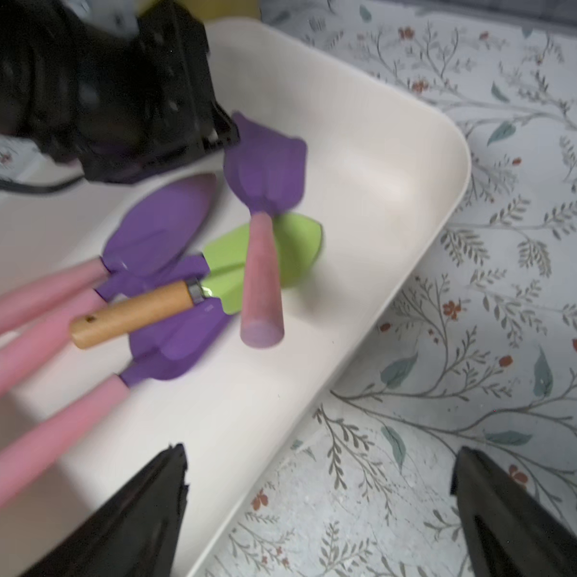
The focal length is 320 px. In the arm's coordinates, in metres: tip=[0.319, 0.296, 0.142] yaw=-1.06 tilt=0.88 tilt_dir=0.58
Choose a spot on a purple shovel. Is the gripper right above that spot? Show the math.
Purple shovel: pixel (266, 165)
Spot straight below the gripper: (343, 450)
Gap right in the picture: about -0.059 m
Gap up in the picture: about 0.201 m
Picture right, in the arm's axes = (cos(yaw), sin(yaw)) = (cos(-1.06), sin(-1.06)) = (0.489, -0.872)
Picture up, in the arm's axes = (-sin(yaw), cos(yaw)) = (0.872, 0.489)
Move = gap right * picture right + gap up * picture up = -0.059 * (0.489, -0.872) + 0.201 * (0.872, 0.489) = (0.146, 0.150) m
Goal = tip + move = (0.319, 0.296) + (0.146, 0.150) = (0.465, 0.446) m
Distance to move = sqrt(0.146^2 + 0.150^2) = 0.209 m
Lined up (within 0.02 m)? 0.209 >= 0.02, so no
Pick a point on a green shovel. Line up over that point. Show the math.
Green shovel: pixel (302, 245)
Spot straight below the gripper: (343, 450)
Gap right in the picture: about -0.030 m
Gap up in the picture: about 0.141 m
Picture right, in the arm's axes = (cos(yaw), sin(yaw)) = (cos(-1.06), sin(-1.06)) = (0.489, -0.872)
Picture up, in the arm's axes = (-sin(yaw), cos(yaw)) = (0.872, 0.489)
Move = gap right * picture right + gap up * picture up = -0.030 * (0.489, -0.872) + 0.141 * (0.872, 0.489) = (0.108, 0.095) m
Goal = tip + move = (0.319, 0.296) + (0.108, 0.095) = (0.427, 0.391) m
Distance to move = sqrt(0.108^2 + 0.095^2) = 0.144 m
Lined up before moving (within 0.02 m)? 0.144 >= 0.02, so no
